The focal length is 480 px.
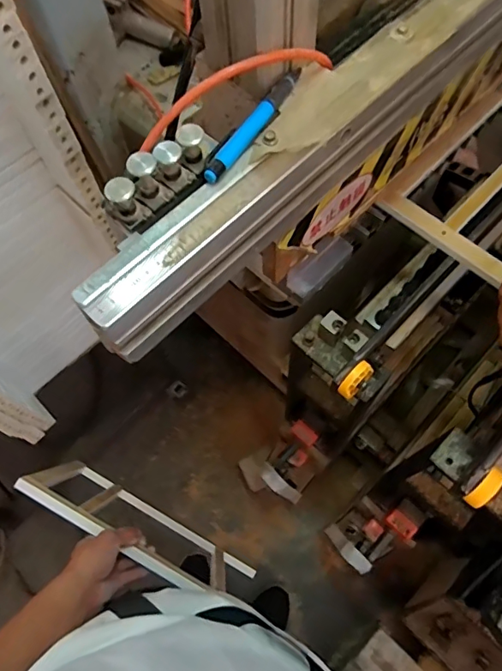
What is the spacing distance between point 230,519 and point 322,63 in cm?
138.5

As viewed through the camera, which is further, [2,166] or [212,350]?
[212,350]

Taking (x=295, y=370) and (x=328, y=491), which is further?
(x=328, y=491)

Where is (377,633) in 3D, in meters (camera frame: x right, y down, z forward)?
(0.320, 0.755, 1.215)

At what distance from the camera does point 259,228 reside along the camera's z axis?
379mm

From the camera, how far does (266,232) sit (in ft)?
1.29

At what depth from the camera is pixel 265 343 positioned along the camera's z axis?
4.881 feet

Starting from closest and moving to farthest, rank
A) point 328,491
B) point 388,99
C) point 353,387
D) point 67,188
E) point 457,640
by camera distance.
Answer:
point 388,99
point 353,387
point 67,188
point 457,640
point 328,491

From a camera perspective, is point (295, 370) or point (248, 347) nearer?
point (295, 370)

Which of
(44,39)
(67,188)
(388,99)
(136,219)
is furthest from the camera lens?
(44,39)

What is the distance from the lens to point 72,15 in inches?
29.23

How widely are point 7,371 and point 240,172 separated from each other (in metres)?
0.63

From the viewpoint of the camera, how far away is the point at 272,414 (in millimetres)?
1562

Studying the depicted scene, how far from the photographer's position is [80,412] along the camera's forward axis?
1662 millimetres

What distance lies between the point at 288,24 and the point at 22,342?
63.1cm

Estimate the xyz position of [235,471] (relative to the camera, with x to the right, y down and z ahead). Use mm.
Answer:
(-50, 432, 1525)

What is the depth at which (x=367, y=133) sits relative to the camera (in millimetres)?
417

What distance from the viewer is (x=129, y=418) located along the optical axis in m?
1.44

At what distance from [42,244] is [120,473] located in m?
1.06

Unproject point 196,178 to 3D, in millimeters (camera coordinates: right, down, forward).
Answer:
(-38, -111, 338)

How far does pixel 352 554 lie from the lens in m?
0.99

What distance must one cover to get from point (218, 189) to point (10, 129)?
326 millimetres

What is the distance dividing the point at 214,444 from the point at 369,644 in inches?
27.45
